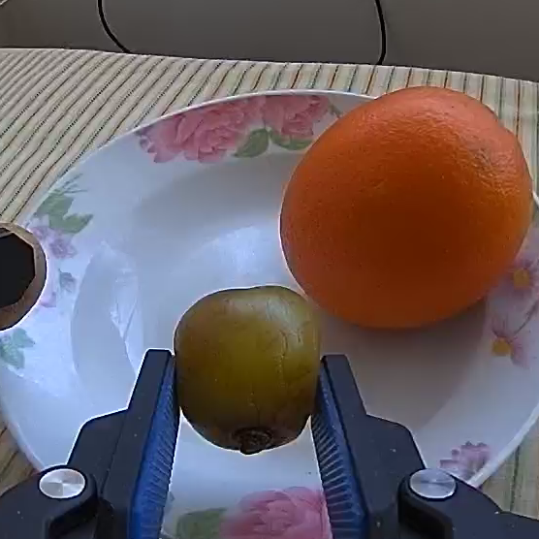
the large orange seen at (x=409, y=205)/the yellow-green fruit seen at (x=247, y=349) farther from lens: the large orange
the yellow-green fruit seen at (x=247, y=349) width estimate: 3 cm
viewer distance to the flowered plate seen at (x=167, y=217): 22 cm
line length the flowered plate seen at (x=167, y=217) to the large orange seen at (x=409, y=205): 10 cm
